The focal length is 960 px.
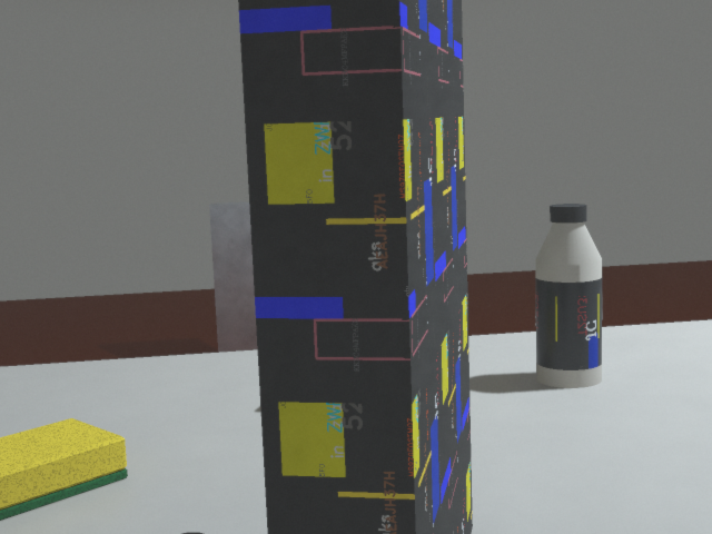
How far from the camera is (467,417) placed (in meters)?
0.503

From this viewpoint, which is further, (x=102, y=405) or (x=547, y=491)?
(x=102, y=405)

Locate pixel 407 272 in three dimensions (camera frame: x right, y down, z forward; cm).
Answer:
(1.6, 0.2, 30.4)

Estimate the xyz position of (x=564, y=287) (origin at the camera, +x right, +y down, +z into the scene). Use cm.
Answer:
(16.8, 1.7, 77.3)

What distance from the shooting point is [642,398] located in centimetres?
74.7

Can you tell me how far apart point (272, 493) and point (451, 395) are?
12.3cm

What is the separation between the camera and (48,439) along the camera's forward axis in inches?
24.43

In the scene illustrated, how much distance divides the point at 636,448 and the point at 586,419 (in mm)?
67

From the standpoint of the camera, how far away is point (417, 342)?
1.064ft

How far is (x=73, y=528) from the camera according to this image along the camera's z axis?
55.0cm

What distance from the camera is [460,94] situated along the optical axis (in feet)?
1.551

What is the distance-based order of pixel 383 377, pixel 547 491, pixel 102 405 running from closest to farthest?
pixel 383 377 < pixel 547 491 < pixel 102 405

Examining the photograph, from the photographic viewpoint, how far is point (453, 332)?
1.429ft

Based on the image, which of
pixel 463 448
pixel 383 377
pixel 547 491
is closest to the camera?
pixel 383 377

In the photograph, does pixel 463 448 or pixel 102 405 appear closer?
pixel 463 448

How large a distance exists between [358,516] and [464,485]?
17.3 centimetres

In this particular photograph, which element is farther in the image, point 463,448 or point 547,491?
point 547,491

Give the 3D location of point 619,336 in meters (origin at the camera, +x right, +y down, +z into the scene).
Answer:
(0.263, 0.069, 0.956)

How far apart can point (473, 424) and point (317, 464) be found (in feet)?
1.306

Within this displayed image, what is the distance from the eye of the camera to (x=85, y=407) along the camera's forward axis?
2.582 feet

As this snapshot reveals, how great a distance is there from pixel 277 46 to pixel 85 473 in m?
0.387

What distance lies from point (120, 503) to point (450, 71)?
332 millimetres

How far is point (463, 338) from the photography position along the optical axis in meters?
0.482
